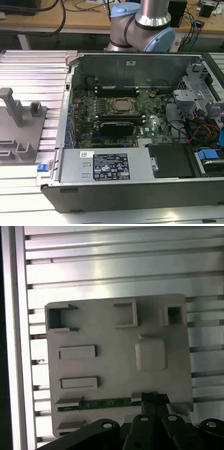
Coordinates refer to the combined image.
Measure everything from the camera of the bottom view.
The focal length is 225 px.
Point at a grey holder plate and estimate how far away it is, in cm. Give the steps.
Pixel: (106, 371)
Edge pixels: (49, 369), (189, 360)
Span in pixels = √((189 - 49)² + (369 - 360)²) = 140 px
Physical span ≈ 21.6 cm
Depth = focal length · physical span / span in pixels = 225 · 21.6 / 140 = 34.7 cm
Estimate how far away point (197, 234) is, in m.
0.360
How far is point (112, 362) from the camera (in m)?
0.342
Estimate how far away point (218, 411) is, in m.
0.351
